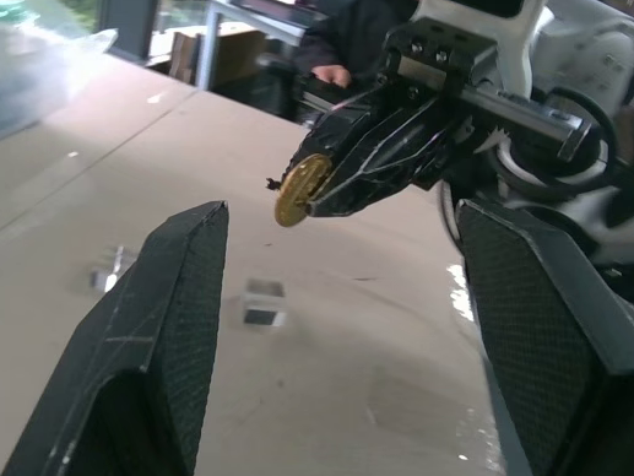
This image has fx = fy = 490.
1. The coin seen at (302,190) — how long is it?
At full length, the coin seen at (302,190) measures close to 25 mm.
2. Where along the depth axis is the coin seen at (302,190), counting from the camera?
The coin seen at (302,190) lies at roughly 146 mm from the camera.
